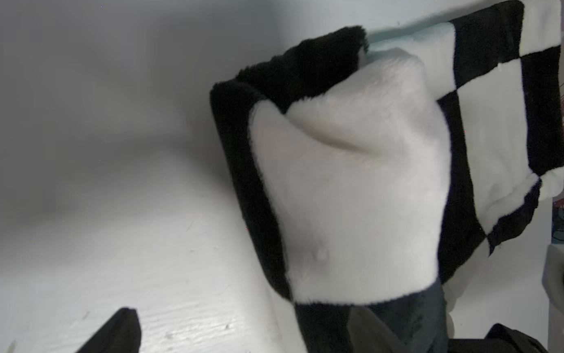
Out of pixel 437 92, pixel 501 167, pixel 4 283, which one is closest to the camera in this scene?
pixel 4 283

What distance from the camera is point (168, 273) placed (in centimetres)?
14.8

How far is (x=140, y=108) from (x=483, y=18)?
351 millimetres

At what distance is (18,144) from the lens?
10.6 cm

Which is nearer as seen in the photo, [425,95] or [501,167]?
[425,95]

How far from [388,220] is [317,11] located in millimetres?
155

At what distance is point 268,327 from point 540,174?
1.484 feet

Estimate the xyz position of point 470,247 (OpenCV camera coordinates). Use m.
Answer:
(0.195, 0.069, 0.320)

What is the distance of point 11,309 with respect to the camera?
0.11 m

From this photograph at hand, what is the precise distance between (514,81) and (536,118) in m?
0.07

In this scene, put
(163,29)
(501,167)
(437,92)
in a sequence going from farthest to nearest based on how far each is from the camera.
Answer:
(501,167) → (437,92) → (163,29)

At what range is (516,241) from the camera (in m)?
0.42

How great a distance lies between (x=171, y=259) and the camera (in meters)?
0.15

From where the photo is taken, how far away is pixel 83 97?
0.391 feet

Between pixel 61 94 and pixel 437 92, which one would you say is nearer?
pixel 61 94

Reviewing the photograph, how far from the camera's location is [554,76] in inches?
16.20

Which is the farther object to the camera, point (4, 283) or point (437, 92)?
point (437, 92)

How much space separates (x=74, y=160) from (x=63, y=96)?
0.03 meters

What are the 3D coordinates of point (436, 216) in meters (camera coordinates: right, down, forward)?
(0.060, 0.014, 0.119)

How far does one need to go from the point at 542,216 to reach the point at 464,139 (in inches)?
10.78

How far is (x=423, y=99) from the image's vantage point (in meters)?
0.11

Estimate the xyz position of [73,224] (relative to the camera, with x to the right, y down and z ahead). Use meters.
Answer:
(-0.100, 0.021, 0.120)

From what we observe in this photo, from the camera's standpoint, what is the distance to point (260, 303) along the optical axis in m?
0.18
